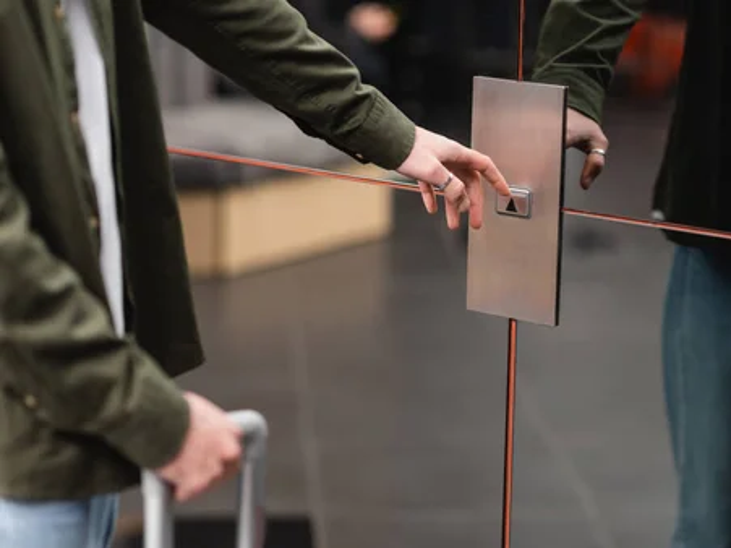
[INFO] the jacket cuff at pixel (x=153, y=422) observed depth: 9.2 feet
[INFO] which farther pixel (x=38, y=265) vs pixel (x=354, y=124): pixel (x=354, y=124)
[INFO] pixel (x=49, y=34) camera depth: 9.3 feet
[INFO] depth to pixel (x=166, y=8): 10.5 feet
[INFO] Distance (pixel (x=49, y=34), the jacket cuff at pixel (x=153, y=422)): 1.6 feet
